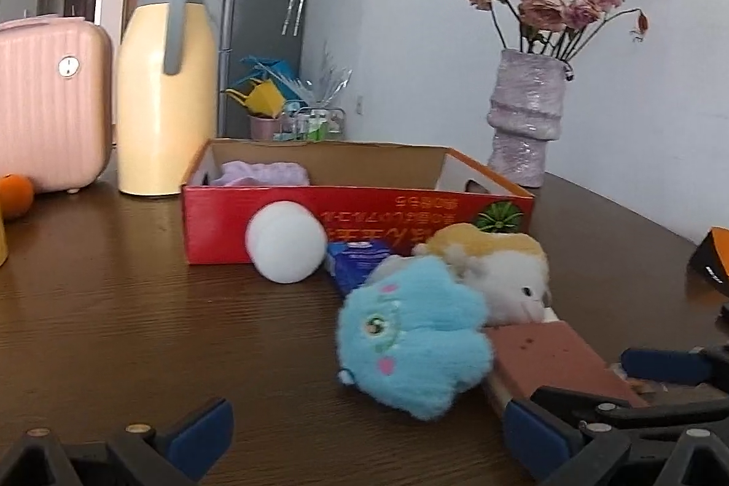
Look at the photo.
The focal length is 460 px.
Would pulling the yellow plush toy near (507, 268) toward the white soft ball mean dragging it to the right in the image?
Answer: no
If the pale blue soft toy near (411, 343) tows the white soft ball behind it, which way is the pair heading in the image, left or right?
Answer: right
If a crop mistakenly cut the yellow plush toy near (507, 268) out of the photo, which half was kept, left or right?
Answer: left
